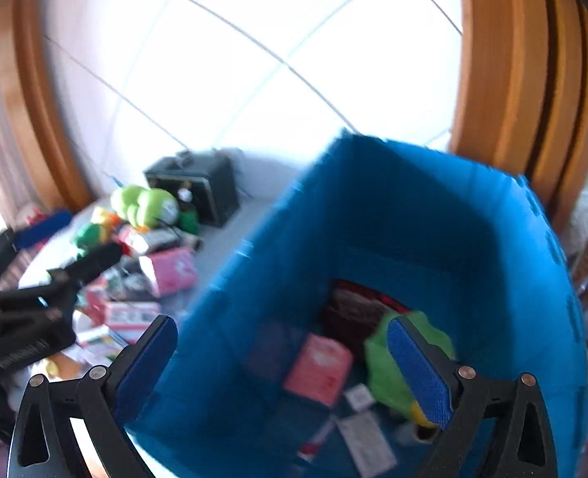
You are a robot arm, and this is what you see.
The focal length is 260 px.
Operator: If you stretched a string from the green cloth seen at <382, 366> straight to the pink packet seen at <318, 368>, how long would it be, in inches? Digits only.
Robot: 4.0
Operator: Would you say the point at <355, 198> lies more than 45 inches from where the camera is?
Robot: No.
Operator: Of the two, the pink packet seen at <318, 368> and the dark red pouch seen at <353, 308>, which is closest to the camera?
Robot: pink packet
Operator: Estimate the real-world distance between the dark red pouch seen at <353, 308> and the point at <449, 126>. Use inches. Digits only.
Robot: 18.1
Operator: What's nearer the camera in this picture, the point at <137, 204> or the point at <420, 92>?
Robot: point at <420, 92>
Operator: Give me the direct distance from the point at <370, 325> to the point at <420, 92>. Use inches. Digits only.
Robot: 20.2
